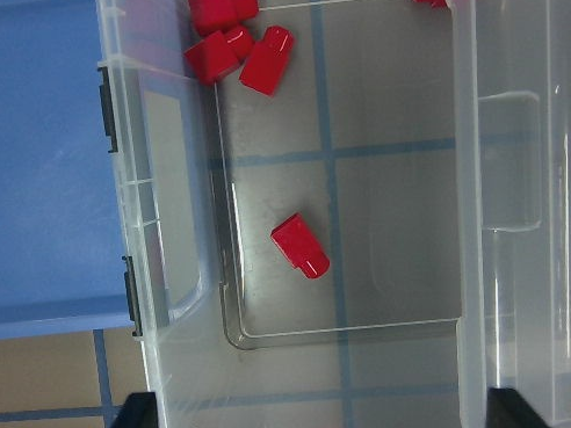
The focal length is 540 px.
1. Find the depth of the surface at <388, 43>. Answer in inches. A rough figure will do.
approx. 19 inches
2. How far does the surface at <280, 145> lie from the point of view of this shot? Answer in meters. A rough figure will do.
approx. 0.49 meters
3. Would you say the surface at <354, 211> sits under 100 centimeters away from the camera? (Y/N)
Y
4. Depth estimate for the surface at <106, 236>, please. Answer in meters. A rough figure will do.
approx. 0.51 meters
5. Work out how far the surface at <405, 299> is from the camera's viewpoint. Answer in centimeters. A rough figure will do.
approx. 51 centimeters
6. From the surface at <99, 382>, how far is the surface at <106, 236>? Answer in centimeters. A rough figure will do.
approx. 14 centimeters
